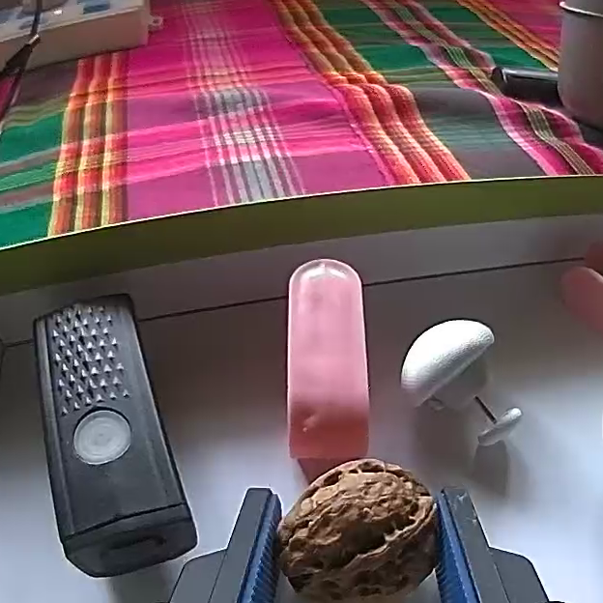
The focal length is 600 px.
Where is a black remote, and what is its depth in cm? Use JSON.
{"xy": [122, 514], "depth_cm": 10.3}
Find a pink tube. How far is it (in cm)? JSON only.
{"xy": [326, 327], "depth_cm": 13.4}
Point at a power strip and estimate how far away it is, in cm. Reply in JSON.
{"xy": [111, 16], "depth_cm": 28.4}
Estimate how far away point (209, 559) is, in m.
0.094
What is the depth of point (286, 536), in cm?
10.7
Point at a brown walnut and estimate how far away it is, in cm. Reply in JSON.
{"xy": [358, 540], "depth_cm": 10.2}
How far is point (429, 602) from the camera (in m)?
0.118
